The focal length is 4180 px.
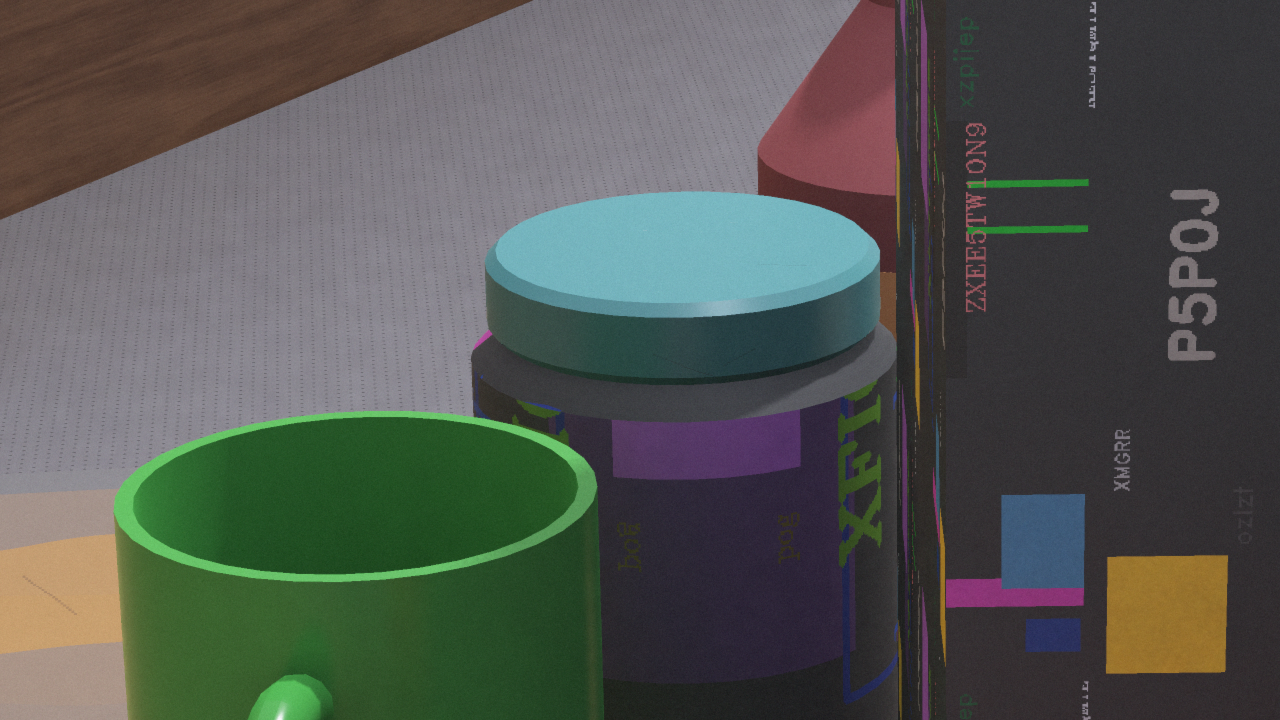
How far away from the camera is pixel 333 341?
3.788 meters

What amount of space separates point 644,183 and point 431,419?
354.9cm

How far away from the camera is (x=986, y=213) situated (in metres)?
0.509

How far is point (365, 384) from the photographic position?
3.673 metres

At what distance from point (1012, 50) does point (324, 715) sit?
0.600ft

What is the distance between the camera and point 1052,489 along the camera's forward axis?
20.50 inches

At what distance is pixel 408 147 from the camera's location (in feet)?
14.403

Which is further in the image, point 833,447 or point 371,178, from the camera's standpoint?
point 371,178

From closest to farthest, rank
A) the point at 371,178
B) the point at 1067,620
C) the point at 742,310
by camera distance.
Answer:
1. the point at 1067,620
2. the point at 742,310
3. the point at 371,178

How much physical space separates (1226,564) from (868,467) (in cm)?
22.1

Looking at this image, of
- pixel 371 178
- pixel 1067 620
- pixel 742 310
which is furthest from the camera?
pixel 371 178

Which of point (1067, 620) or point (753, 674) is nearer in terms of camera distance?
point (1067, 620)

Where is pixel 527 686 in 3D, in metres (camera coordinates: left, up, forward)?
(0.017, -0.051, 0.649)

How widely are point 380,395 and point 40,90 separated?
2.415 ft

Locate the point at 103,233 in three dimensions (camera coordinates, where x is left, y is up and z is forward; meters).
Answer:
(0.530, 0.125, 4.123)

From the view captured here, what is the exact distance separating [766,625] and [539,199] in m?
3.471

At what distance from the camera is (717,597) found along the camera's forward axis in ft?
2.400

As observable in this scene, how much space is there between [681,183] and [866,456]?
350.5cm

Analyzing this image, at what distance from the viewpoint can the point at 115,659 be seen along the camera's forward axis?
877mm

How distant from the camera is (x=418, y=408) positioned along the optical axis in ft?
11.844

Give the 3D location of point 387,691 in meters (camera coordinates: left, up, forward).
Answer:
(0.038, -0.051, 0.637)

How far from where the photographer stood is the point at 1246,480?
0.520 meters
